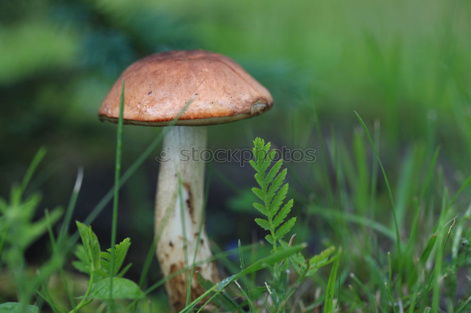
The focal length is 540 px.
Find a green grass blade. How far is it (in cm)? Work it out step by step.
Pixel: (116, 194)
Opposite edges: (110, 310), (123, 79)
Size in pixels = sqrt((123 - 110)**2 + (310 - 79)**2) = 231 px
Real size ~ 9.3 cm
Distance = focal length * real size / size in pixels = 540 * 9.3 / 231 = 21.7 cm
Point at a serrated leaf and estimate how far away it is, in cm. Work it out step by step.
Pixel: (117, 290)
Opposite edges: (91, 289), (142, 290)
Size in pixels = sqrt((142 - 91)**2 + (290 - 289)**2) = 51 px
Real size ~ 2.1 cm
Distance = focal length * real size / size in pixels = 540 * 2.1 / 51 = 22.2 cm
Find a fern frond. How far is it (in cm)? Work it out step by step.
Pixel: (271, 192)
Opposite edges: (262, 139), (276, 249)
Size in pixels = sqrt((276 - 262)**2 + (249 - 139)**2) = 111 px
Real size ~ 4.4 cm
Distance = focal length * real size / size in pixels = 540 * 4.4 / 111 = 21.4 cm
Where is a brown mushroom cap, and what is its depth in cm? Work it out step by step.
Pixel: (183, 85)
Opposite edges: (108, 92), (266, 89)
Size in pixels = sqrt((266 - 108)**2 + (92 - 89)**2) = 158 px
Real size ~ 7.4 cm
Distance = focal length * real size / size in pixels = 540 * 7.4 / 158 = 25.3 cm
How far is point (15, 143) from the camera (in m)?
0.365
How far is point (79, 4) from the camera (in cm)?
32.1
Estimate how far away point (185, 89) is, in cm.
24.5
